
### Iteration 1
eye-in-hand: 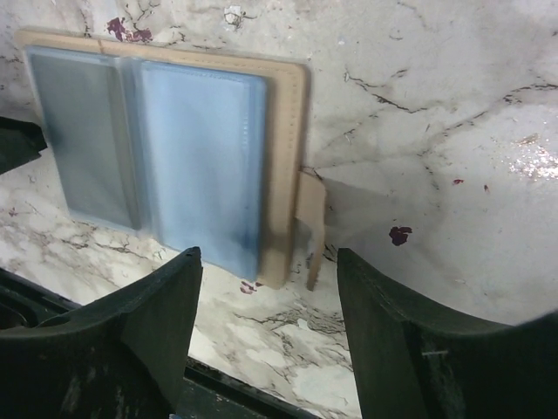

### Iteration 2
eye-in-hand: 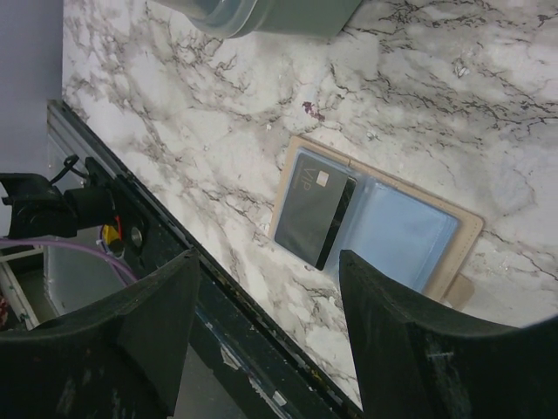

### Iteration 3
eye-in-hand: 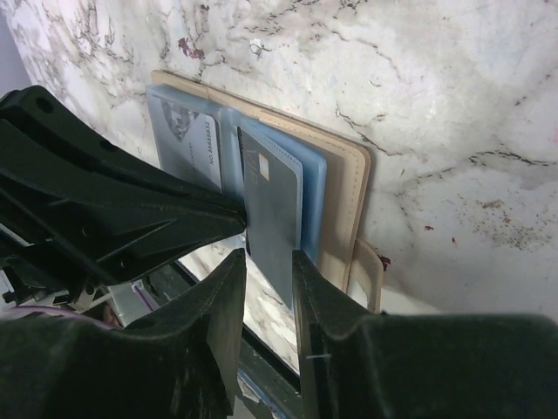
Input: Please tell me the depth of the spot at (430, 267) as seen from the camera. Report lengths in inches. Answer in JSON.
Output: {"value_in": 4.9}
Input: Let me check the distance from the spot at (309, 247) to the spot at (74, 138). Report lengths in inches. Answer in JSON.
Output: {"value_in": 4.9}
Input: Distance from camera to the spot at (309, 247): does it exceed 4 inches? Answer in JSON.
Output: {"value": true}
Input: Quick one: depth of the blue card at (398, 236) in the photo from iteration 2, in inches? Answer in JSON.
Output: {"value_in": 9.5}
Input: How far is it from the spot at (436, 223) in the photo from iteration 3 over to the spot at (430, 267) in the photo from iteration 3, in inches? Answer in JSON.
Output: {"value_in": 0.7}
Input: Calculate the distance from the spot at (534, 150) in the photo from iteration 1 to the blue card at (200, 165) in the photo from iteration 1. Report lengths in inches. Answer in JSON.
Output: {"value_in": 4.9}
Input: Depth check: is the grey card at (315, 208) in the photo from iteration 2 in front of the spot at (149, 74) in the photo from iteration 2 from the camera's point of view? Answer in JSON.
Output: {"value": true}
